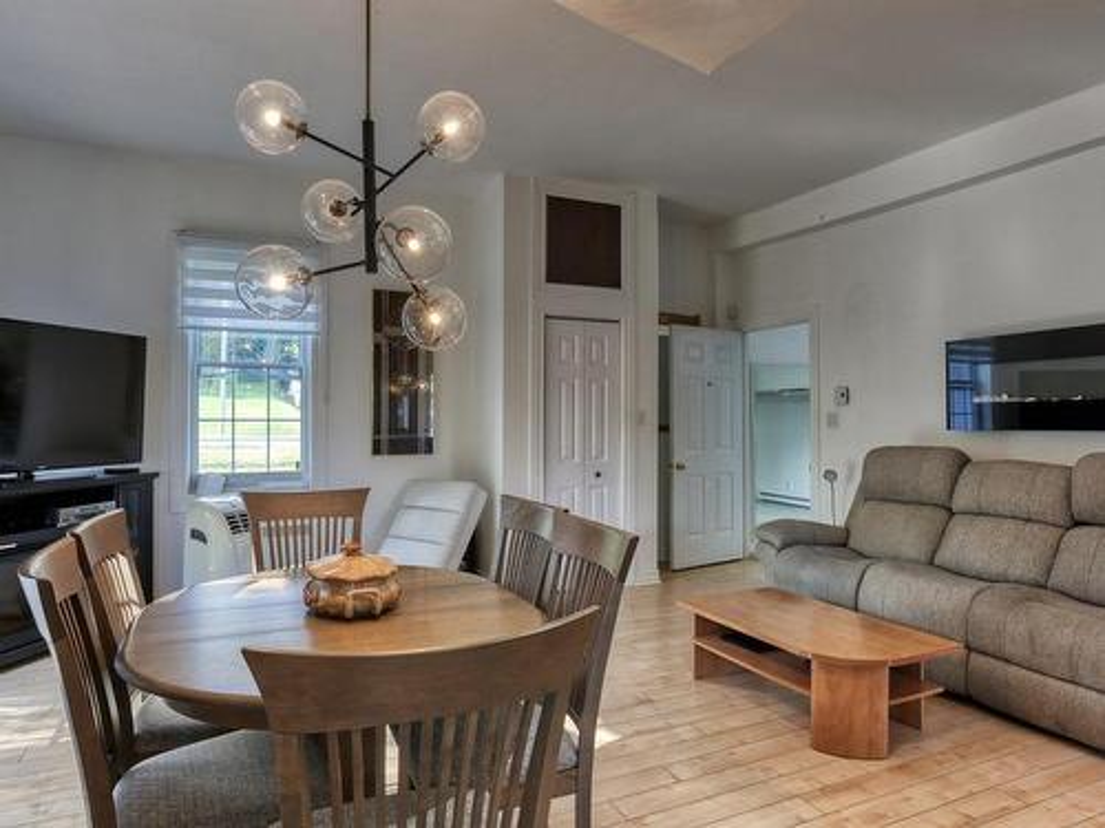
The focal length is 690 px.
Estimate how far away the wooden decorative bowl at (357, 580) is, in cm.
173.0
